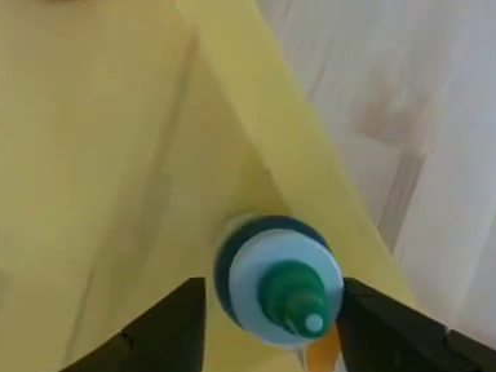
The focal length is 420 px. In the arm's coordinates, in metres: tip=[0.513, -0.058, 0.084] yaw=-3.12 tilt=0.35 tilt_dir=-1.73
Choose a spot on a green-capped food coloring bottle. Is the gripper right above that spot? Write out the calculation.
Green-capped food coloring bottle: pixel (278, 293)
Spot straight below the gripper: (279, 300)
Error right in the image ≈ -0.002 m
Error up in the image ≈ 0.005 m
Image right, in the arm's axes = (cos(yaw), sin(yaw)) = (cos(-3.12), sin(-3.12)) = (-1.000, -0.022)
Image up, in the arm's axes = (-sin(yaw), cos(yaw)) = (0.022, -1.000)
Move = error right * image right + error up * image up = -0.002 * (-1.000, -0.022) + 0.005 * (0.022, -1.000) = (0.002, -0.005) m
New position = tip + move = (0.513, -0.058) + (0.002, -0.005) = (0.515, -0.063) m
Distance to move = sqrt(0.002^2 + (-0.005)^2) = 0.005 m
Lined up (within 0.02 m)? 0.005 < 0.02, so yes
